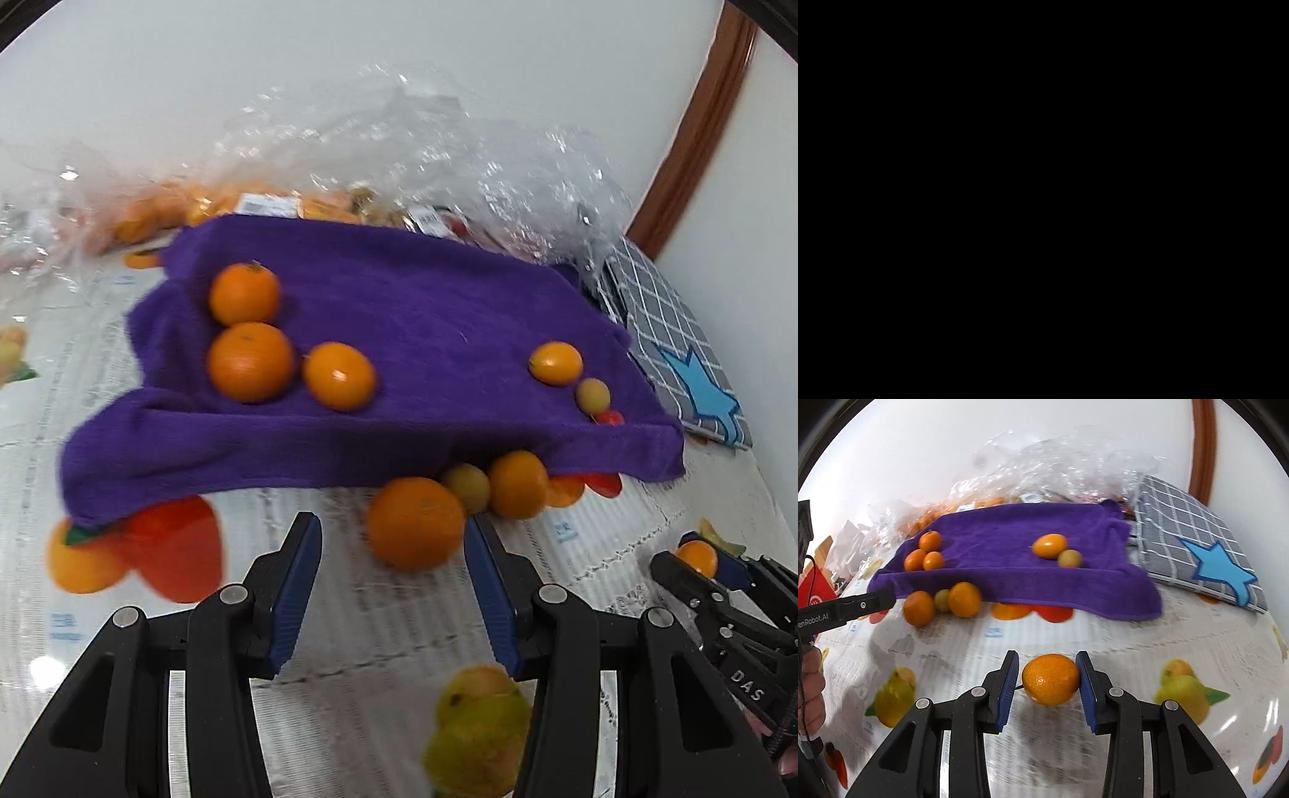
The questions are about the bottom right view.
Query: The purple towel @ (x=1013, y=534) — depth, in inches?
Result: about 11.3 in
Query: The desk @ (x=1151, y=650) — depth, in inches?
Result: about 5.6 in
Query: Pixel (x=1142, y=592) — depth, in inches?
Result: about 6.0 in
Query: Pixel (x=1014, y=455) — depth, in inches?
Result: about 13.2 in
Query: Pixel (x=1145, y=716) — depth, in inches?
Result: about 2.5 in
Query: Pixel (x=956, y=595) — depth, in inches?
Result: about 6.4 in
